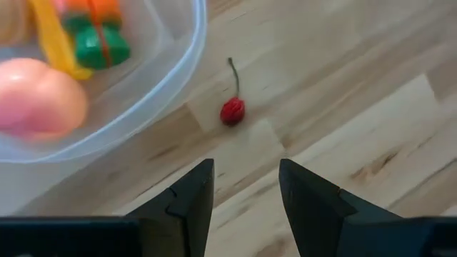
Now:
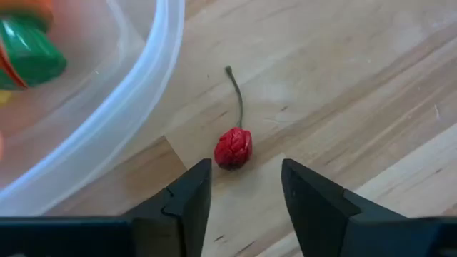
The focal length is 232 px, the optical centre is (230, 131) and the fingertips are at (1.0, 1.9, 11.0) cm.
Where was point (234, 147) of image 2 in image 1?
[233, 112]
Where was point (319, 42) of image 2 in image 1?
[293, 41]
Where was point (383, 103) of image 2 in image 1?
[335, 83]
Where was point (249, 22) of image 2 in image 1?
[246, 27]
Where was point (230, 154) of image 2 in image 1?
[231, 116]
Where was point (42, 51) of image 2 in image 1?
[122, 45]
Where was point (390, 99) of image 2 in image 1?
[340, 81]
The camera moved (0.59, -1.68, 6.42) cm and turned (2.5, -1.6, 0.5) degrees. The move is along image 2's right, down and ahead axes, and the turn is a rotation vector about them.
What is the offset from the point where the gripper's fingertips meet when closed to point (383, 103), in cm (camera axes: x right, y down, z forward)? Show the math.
Same point in image 1: (335, 83)
Lens distortion: small
With the camera's turn undone = (335, 83) rotated by (-2.5, 1.6, -0.5) degrees = (342, 92)
Shift in x = 342 − 383 = -41 px
Pixels from centre = 342 − 230 = 112 px
Depth = (focal length × move right − pixels from centre × move ahead) ÷ shift = (232 × 0.59 − 112 × 6.42) ÷ (-41) = (136.88 − 719.04) ÷ (-41) = -582.16 ÷ (-41) = 14.2 cm
Right of the camera = (x − centre x) × depth ÷ focal length = (383 − 230) × 14.2 ÷ 232 = 9.4 cm
Down from the camera = (y − centre y) × depth ÷ focal length = (103 − 131) × 14.2 ÷ 232 = -1.7 cm
Offset = (right, down, depth) − fingertips = (9.4, -1.7, 14.2) − (1.0, 1.9, 11.0) = (8.4, -3.6, 3.2) cm
Would closing now pinch that exact spot? no
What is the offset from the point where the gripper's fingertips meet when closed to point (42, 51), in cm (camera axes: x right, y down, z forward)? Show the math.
Same point in image 1: (122, 45)
Lens distortion: small
With the camera's turn undone = (122, 45) rotated by (-2.5, 1.6, -0.5) degrees = (131, 58)
Shift in x = 131 − 42 = 89 px
Pixels from centre = 131 − 230 = -99 px
Depth = (focal length × move right − pixels from centre × move ahead) ÷ shift = (232 × 0.59 − (-99) × 6.42) ÷ 89 = (136.88 − (-635.58)) ÷ 89 = 772.46 ÷ 89 = 8.7 cm
Right of the camera = (x − centre x) × depth ÷ focal length = (42 − 230) × 8.7 ÷ 232 = -7.0 cm
Down from the camera = (y − centre y) × depth ÷ focal length = (51 − 131) × 8.7 ÷ 232 = -3.0 cm
Offset = (right, down, depth) − fingertips = (-7.0, -3.0, 8.7) − (1.0, 1.9, 11.0) = (-8.0, -4.9, -2.3) cm
Would closing now pinch that exact spot? no
